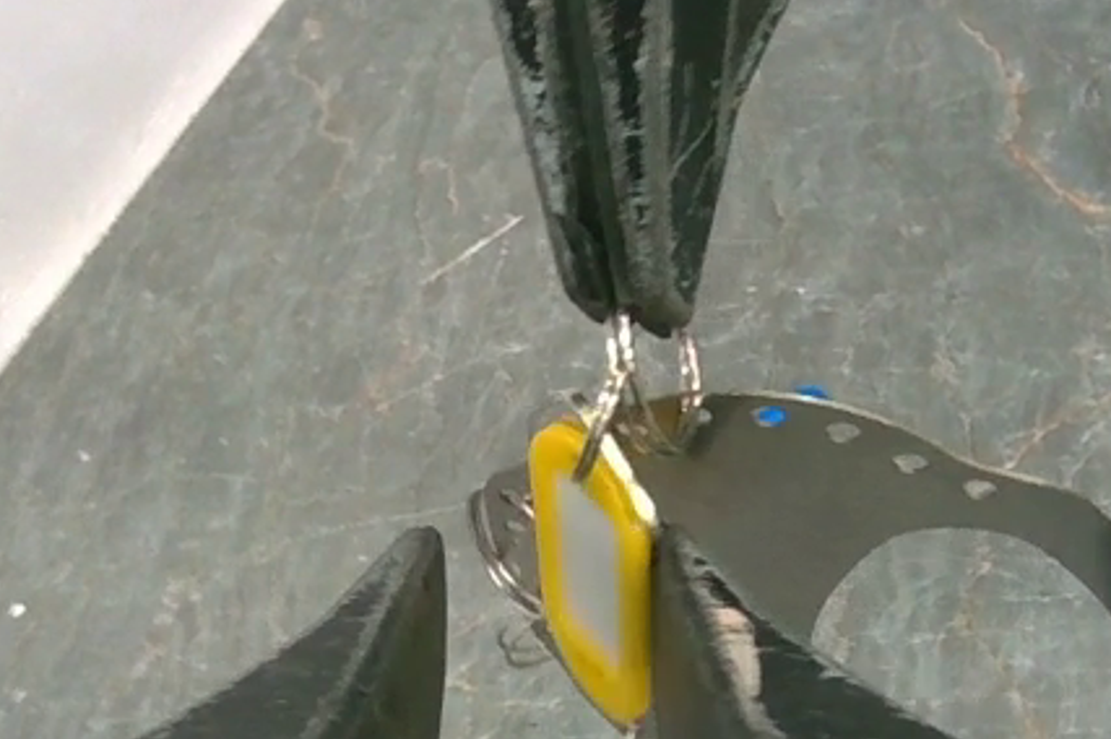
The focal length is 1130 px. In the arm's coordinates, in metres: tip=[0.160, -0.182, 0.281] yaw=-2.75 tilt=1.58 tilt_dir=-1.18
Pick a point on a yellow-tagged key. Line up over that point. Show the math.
Yellow-tagged key: pixel (591, 516)
Where the gripper would land: (544, 549)
Gap right in the image ≈ 0.009 m
Gap up in the image ≈ -0.002 m
Image right, in the arm's axes = (cos(yaw), sin(yaw)) = (cos(-2.75), sin(-2.75)) = (-0.924, -0.382)
Image up, in the arm's axes = (-sin(yaw), cos(yaw)) = (0.382, -0.924)
Move = gap right × image right + gap up × image up = 0.009 × (-0.924, -0.382) + (-0.002) × (0.382, -0.924) = (-0.009, -0.002) m
New position = tip + move = (0.160, -0.182) + (-0.009, -0.002) = (0.151, -0.184) m
Length of the move = √((-0.009)² + (-0.002)²) = 0.009 m
Already lined up (within 0.02 m)? 0.009 < 0.02, so yes
